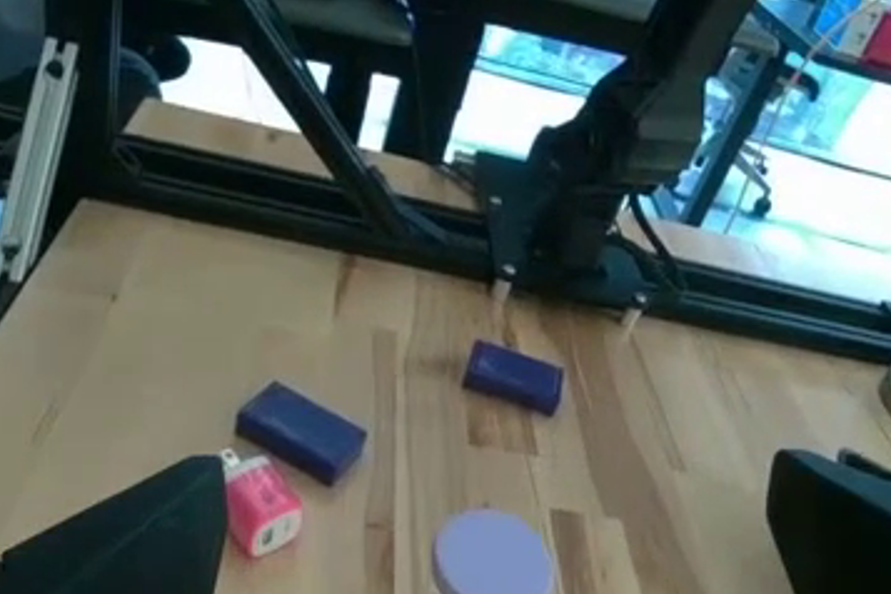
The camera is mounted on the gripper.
Are my finger tips less than 86 mm off from the purple sand timer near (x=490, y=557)?

no

